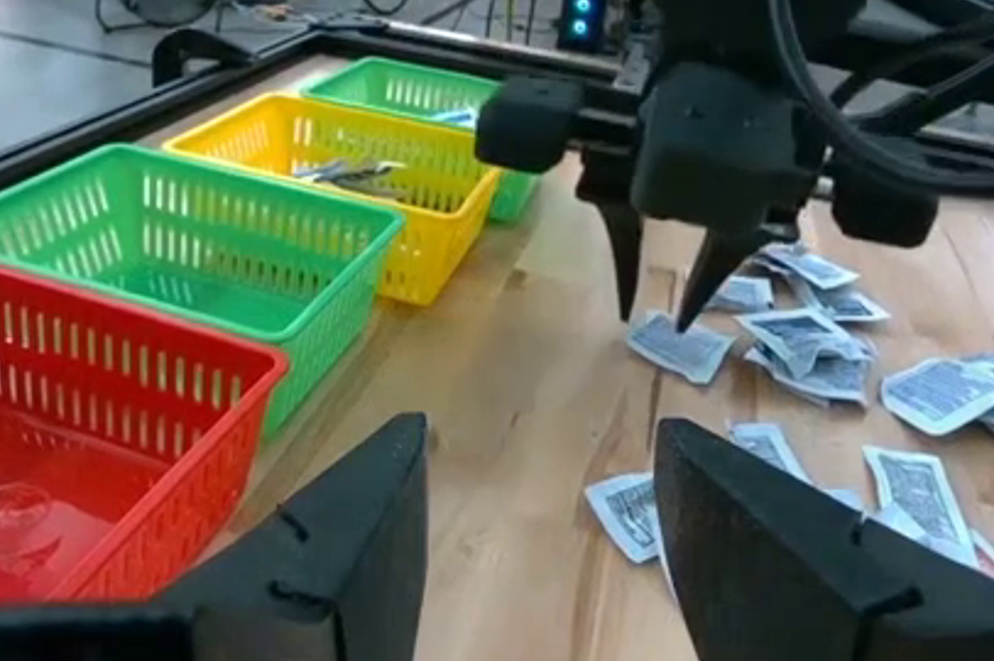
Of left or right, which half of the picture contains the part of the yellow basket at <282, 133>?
left
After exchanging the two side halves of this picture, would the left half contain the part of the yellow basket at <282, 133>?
no
